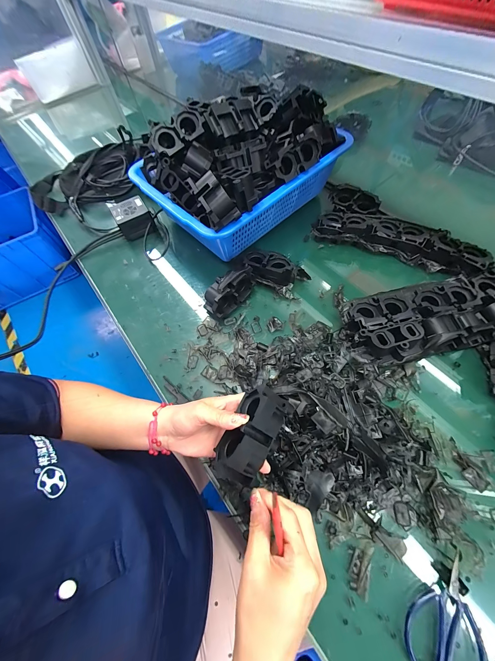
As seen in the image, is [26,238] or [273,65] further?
[26,238]

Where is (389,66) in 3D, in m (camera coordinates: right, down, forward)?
(0.174, -0.321, 0.302)

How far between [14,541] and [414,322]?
1.632ft

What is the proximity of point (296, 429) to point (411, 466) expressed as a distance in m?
0.15

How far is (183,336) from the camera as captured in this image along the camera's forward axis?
0.46 metres

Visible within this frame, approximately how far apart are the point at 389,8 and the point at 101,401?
58.2cm

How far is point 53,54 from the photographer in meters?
1.02

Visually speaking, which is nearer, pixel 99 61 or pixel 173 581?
pixel 173 581

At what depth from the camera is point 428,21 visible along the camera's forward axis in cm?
25.3

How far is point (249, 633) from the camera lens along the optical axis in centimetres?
18.0

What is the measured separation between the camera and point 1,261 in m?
1.43

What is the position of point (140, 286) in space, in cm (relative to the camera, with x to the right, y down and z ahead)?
(-22.6, -9.2, 52.1)

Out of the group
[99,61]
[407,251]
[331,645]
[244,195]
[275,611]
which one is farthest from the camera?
[99,61]

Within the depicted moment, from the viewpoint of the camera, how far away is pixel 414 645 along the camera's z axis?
26.6cm

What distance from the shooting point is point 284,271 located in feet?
1.47

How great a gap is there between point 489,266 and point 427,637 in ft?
1.71

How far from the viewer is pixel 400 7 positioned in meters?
0.27

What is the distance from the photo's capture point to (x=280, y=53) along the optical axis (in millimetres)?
1035

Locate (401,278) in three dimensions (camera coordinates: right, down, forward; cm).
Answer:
(34.1, -11.6, 55.0)

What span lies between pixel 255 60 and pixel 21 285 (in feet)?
5.87

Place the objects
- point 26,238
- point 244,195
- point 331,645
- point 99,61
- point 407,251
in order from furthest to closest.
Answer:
1. point 26,238
2. point 99,61
3. point 407,251
4. point 244,195
5. point 331,645

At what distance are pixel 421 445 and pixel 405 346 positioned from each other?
0.13m

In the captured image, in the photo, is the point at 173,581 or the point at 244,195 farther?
the point at 244,195
